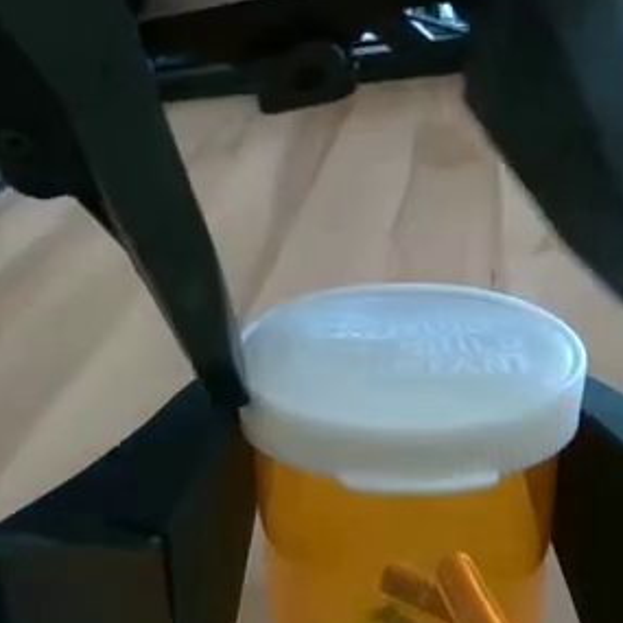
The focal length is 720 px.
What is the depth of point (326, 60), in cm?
13.7
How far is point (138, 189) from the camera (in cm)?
7.9
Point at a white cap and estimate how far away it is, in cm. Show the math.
Pixel: (412, 374)
Endpoints: (250, 389), (582, 389)
Apparent span = 582 - 250 = 332 px
Real span ≈ 3.6 cm
Depth = focal length * real span / apparent span = 720 * 3.6 / 332 = 7.8 cm
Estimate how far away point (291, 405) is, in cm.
7.6
